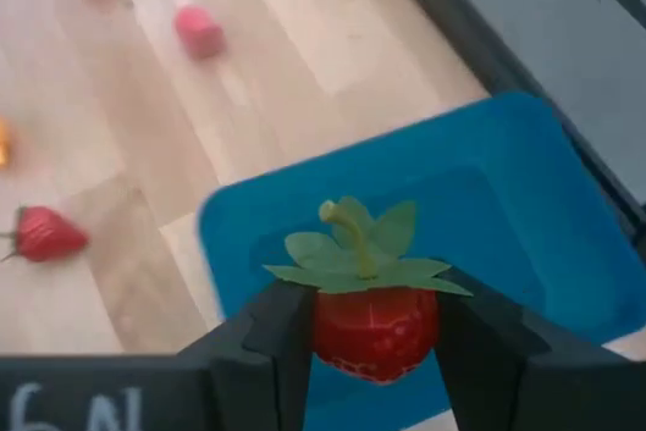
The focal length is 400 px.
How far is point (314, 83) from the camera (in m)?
0.286
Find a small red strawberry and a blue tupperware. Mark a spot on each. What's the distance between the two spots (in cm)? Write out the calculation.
Small red strawberry: pixel (49, 238), depth ≈ 22.6 cm
Blue tupperware: pixel (515, 219), depth ≈ 25.4 cm
Offset across the image ≈ 28.2 cm
Depth offset = 25.4 − 22.6 = 2.8 cm
Distance = √(offset across the image² + depth offset²) = √(28.2² + 2.8²) = 28.3 cm
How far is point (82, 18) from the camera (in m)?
0.297
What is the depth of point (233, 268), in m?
0.235
